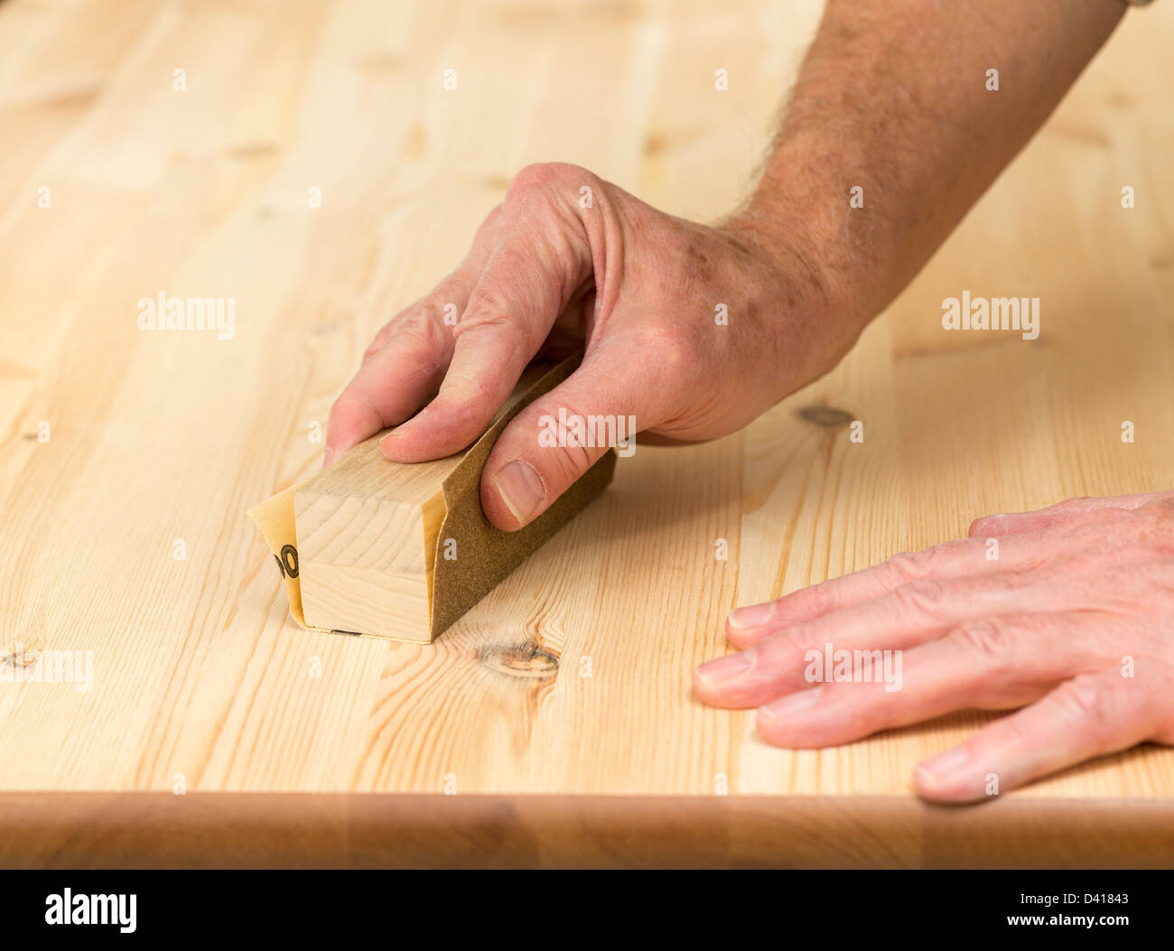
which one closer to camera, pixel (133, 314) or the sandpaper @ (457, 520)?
That's the sandpaper @ (457, 520).
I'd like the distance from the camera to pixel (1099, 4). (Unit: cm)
About 84.0cm.
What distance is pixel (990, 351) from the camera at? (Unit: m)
The camera is 0.879m from pixel (990, 351).
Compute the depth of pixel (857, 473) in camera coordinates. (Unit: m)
Its depth is about 0.787m.
